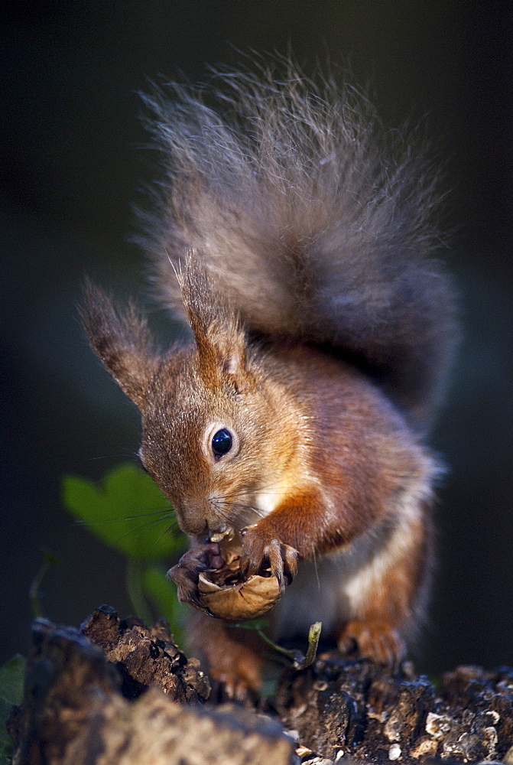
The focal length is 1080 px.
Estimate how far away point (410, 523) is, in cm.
45.3
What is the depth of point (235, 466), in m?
0.402
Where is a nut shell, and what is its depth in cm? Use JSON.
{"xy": [239, 597], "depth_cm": 36.0}
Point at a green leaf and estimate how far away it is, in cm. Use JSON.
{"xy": [125, 512], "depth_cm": 45.6}
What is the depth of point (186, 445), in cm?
39.2
